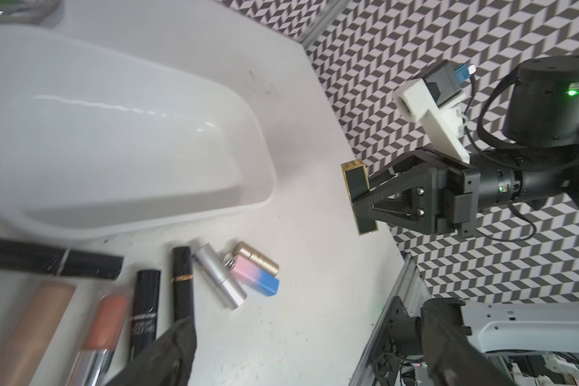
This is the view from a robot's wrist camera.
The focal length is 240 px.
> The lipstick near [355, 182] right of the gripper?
Yes.
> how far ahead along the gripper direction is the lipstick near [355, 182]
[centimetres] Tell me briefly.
The lipstick near [355, 182] is 16.1 centimeters ahead.
